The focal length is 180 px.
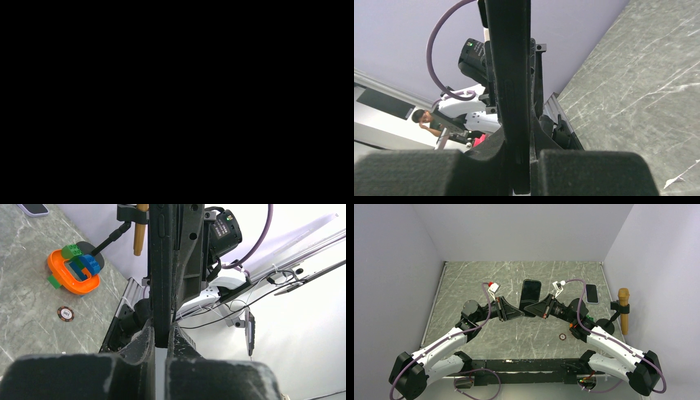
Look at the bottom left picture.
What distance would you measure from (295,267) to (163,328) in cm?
81.5

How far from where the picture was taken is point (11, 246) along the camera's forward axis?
380 mm

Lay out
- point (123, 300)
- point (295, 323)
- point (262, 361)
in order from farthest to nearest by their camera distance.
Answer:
point (262, 361), point (295, 323), point (123, 300)

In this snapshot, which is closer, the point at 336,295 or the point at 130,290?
the point at 130,290

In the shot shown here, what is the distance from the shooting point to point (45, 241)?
467mm

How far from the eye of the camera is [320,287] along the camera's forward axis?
1019 millimetres

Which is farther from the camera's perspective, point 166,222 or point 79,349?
point 79,349

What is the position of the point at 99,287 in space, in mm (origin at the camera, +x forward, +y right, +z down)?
(569, -237, -51)

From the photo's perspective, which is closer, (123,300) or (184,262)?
(184,262)

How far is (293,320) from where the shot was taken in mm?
1183

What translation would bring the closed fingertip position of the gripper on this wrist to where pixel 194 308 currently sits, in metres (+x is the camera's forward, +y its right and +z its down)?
(0.692, 0.112, 0.011)

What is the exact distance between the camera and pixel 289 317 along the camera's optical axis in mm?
1159

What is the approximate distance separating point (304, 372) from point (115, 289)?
6.059ft

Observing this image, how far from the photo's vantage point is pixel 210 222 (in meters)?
0.20

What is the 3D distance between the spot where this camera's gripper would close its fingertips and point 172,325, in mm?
25

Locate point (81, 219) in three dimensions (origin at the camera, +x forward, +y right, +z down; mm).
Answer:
(631, -328, -303)

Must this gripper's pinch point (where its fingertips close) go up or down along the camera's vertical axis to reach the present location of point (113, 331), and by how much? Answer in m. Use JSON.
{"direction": "down", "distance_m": 0.066}

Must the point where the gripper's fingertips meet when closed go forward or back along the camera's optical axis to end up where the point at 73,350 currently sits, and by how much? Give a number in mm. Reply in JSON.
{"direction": "forward", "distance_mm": 241}

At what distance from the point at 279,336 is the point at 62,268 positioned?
4.572ft

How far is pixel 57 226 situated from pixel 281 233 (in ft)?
2.74

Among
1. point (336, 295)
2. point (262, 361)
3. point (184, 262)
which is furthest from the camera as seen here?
point (262, 361)

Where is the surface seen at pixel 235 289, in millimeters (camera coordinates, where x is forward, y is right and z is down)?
(535, 192, -41)

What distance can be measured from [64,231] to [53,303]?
0.915 feet

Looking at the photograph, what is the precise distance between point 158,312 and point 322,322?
1503mm

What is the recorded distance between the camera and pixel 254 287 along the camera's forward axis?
77.2 centimetres

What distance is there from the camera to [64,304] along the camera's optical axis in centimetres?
42.7

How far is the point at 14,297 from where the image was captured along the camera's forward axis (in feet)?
1.10
